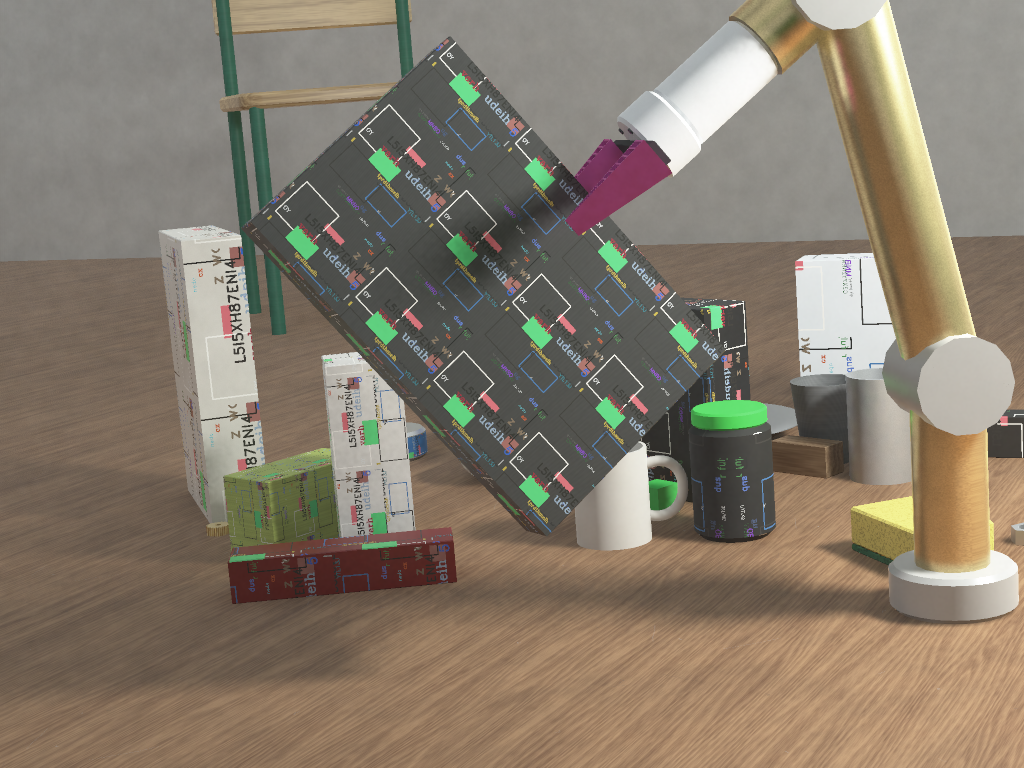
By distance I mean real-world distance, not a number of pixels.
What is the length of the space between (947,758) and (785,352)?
5.020 feet

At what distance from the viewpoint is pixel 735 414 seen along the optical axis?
1.468m

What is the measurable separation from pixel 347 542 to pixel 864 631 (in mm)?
468

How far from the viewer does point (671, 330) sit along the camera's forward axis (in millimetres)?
1208

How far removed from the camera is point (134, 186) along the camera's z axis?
516.4 centimetres

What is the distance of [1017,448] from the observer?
172.1cm

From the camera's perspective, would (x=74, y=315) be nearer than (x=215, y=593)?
No

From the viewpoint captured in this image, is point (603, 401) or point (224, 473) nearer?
point (603, 401)

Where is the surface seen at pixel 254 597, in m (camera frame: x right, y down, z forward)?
(-0.225, 0.186, 1.423)

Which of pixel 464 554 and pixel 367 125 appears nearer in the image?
pixel 367 125

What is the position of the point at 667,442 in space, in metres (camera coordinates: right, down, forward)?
(0.158, 0.059, 1.655)

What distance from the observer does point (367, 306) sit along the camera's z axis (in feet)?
3.743

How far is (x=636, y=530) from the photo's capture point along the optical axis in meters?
1.500

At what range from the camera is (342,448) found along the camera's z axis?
148.8 centimetres

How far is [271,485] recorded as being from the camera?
152.1cm

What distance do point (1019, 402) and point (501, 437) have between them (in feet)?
3.420

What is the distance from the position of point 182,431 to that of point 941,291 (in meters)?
0.955
